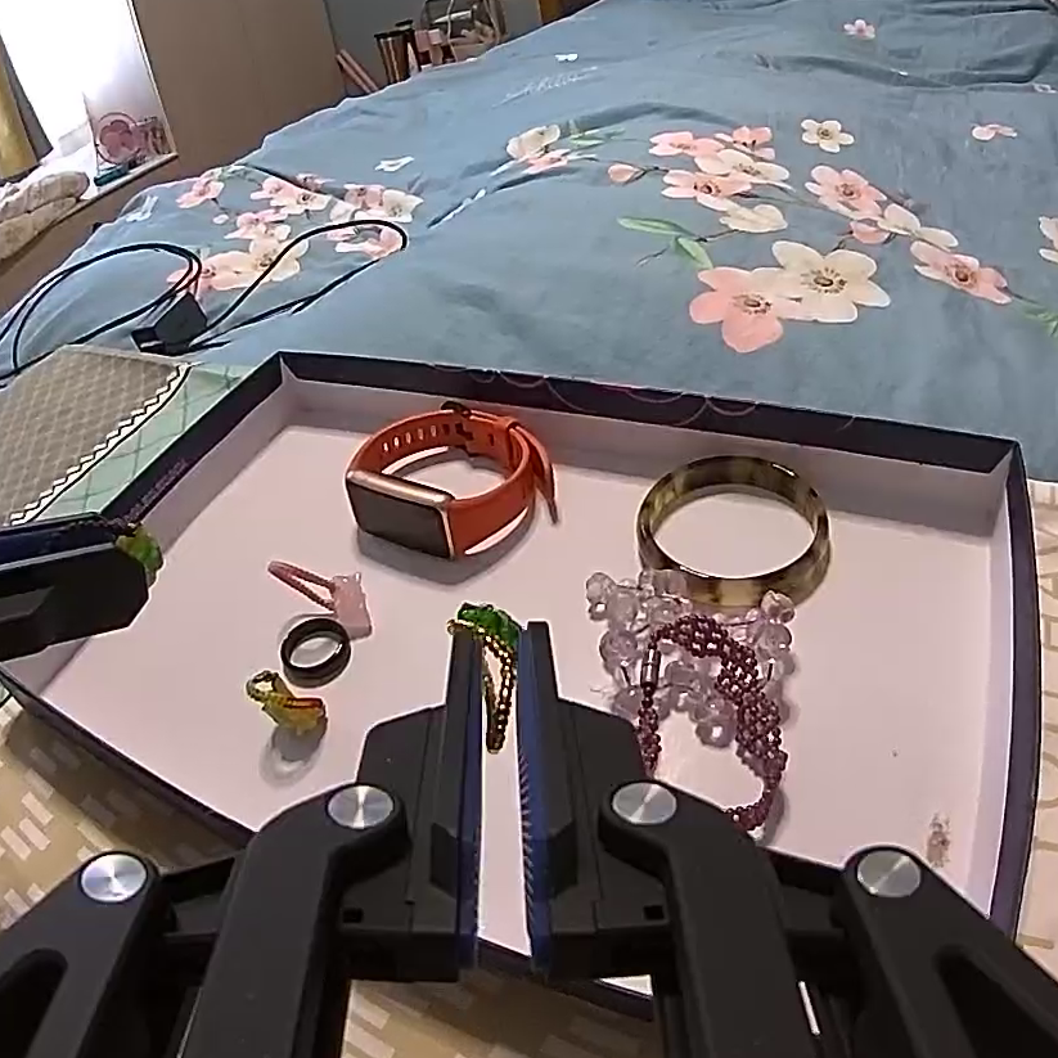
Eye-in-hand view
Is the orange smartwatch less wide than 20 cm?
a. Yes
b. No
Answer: a.
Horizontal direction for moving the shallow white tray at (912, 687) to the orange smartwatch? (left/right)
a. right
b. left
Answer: b.
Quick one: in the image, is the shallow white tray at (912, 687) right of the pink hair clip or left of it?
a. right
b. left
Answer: a.
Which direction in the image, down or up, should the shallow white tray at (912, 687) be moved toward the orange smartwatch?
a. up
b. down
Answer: a.
